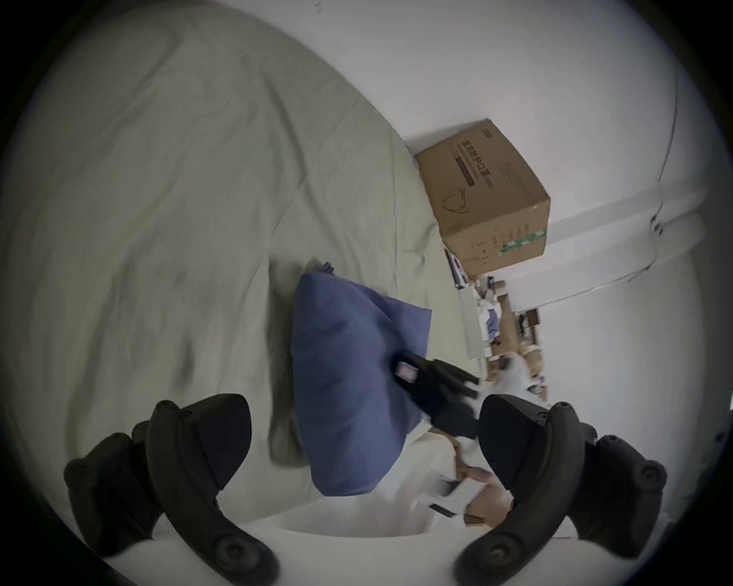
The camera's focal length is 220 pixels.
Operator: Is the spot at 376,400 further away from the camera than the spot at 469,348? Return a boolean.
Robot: false
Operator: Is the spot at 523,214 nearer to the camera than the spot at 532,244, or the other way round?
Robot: the spot at 523,214
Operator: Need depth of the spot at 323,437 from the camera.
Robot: approx. 136 mm
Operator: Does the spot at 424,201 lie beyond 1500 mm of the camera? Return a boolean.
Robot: false
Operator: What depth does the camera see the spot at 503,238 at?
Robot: approx. 832 mm
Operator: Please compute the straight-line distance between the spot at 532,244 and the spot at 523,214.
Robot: approx. 307 mm
